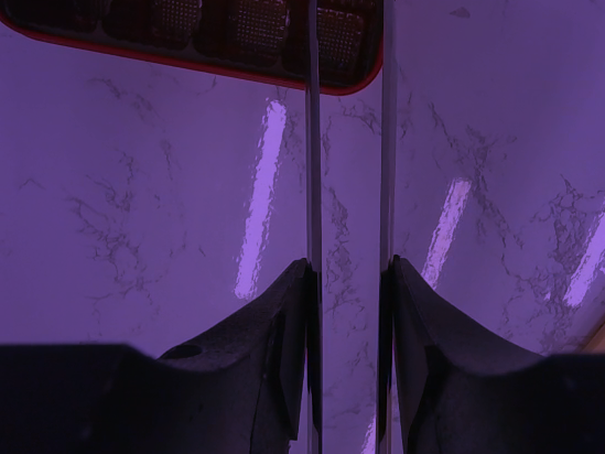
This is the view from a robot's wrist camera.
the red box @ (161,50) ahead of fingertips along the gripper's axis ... 110 mm
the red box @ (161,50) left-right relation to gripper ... left
